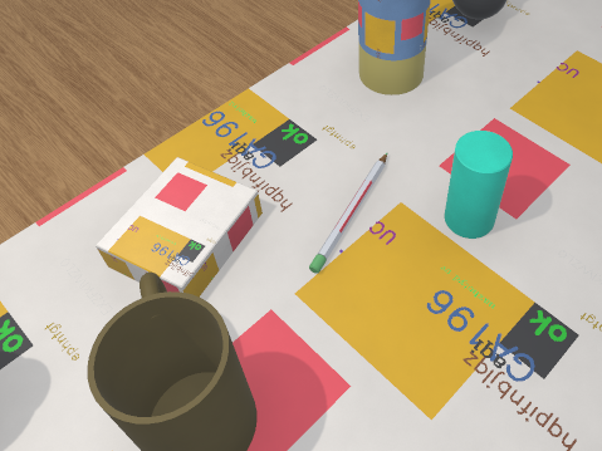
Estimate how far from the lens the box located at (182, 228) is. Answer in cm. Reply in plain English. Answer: About 45.0 centimeters.
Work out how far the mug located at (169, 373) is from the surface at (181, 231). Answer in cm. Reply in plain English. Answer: Straight line: 9.7 centimeters.
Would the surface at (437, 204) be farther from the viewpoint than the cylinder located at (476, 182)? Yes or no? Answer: Yes
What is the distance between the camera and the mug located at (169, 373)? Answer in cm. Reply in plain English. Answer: Roughly 40.0 centimeters from the viewpoint.
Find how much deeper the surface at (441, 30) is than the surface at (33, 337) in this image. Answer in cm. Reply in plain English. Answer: 15.3 centimeters.
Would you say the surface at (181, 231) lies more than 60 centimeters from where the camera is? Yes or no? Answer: No
